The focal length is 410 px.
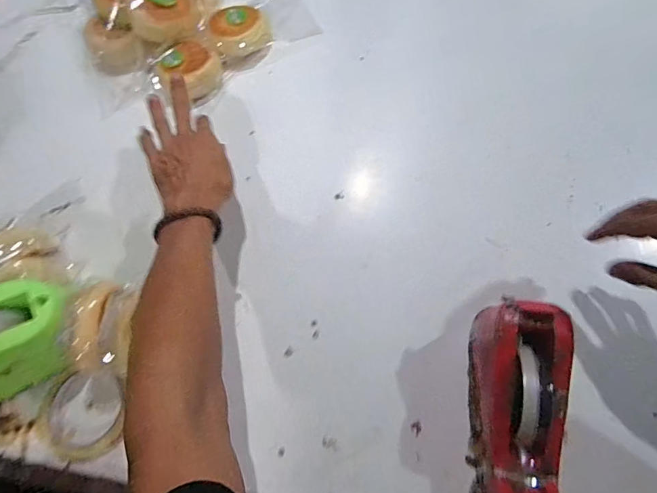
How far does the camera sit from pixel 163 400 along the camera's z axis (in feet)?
0.958

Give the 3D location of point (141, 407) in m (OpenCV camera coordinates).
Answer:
(-0.124, 0.108, 0.290)

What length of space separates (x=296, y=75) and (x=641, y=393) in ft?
1.927

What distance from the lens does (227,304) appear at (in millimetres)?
499

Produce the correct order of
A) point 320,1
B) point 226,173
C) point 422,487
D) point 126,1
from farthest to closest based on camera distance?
point 320,1, point 126,1, point 226,173, point 422,487

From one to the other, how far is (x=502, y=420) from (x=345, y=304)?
8.02 inches

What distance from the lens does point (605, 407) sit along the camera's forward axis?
1.387 ft

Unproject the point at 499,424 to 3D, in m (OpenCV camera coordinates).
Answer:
(0.161, 0.166, 0.374)

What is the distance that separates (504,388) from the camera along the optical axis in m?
0.374

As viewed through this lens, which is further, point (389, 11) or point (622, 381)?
point (389, 11)

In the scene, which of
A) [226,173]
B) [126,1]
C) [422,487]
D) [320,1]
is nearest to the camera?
[422,487]

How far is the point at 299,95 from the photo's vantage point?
588 mm

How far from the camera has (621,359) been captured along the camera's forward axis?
43.5cm

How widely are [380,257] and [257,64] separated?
33.3 cm

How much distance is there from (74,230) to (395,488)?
48.4 cm

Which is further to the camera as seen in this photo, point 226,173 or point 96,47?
point 96,47

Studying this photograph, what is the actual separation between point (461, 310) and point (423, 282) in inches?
2.21

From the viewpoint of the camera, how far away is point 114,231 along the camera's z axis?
530mm

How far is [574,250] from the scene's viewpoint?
0.476 meters

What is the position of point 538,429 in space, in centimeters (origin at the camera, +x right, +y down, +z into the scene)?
(17.7, 15.3, 33.3)

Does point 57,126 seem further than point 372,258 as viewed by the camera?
Yes

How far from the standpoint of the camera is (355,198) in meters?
0.527

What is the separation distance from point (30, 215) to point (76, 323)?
204mm
